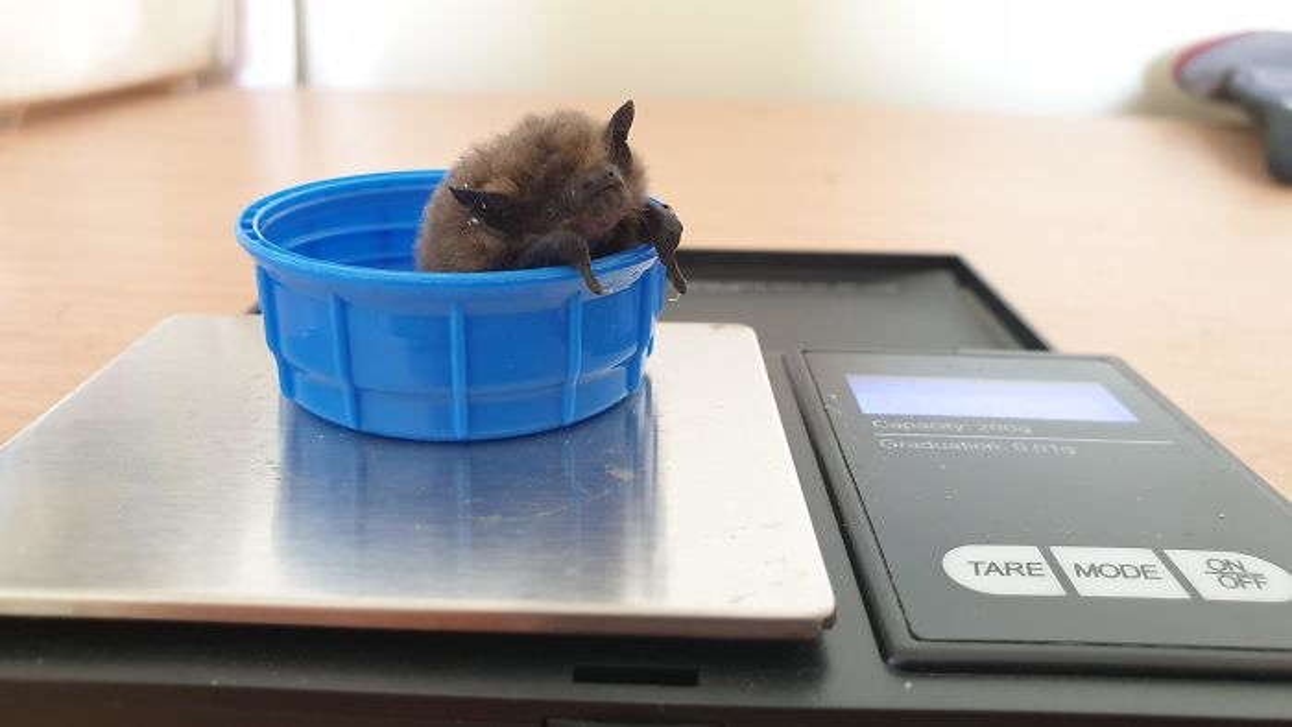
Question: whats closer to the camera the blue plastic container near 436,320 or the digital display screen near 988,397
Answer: The blue plastic container

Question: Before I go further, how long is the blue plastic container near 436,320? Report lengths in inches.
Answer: About 1.4 in

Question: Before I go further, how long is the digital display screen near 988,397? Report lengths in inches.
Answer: About 1.2 in

